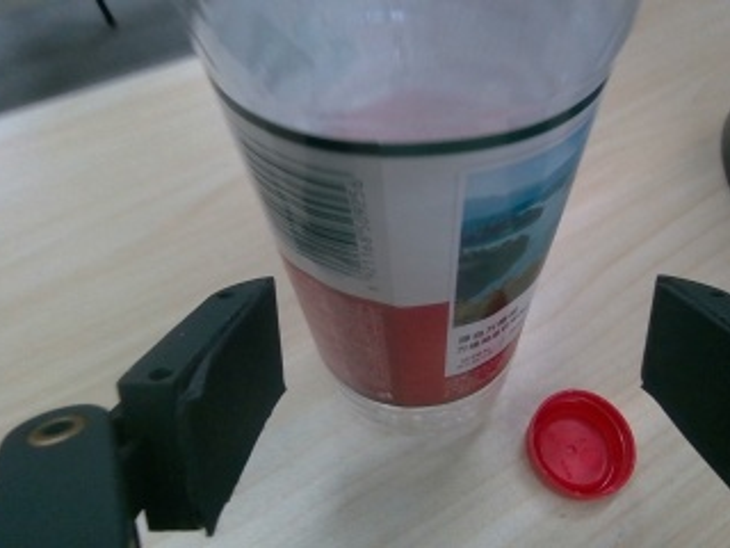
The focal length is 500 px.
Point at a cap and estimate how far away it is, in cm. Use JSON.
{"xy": [580, 441], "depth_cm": 16.3}
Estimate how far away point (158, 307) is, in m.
0.193
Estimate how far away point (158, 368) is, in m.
0.067
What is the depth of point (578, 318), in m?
0.192
